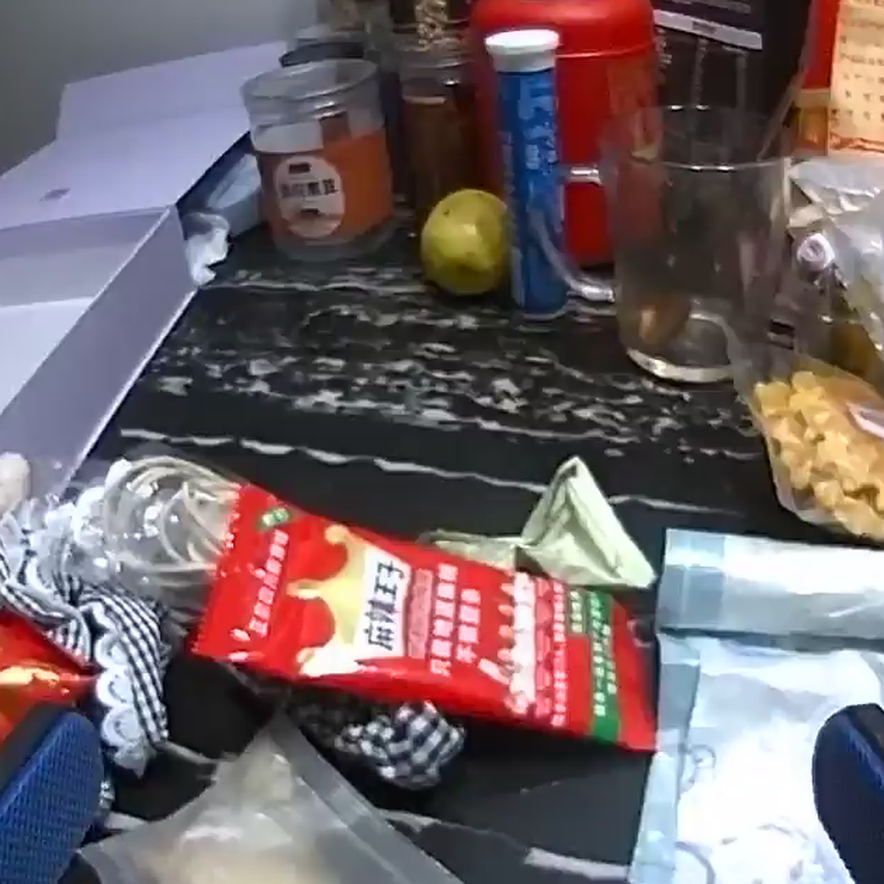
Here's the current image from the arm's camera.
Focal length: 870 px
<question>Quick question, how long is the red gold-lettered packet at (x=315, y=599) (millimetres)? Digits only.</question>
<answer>139</answer>
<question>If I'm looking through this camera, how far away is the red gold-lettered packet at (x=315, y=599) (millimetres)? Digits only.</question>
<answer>243</answer>
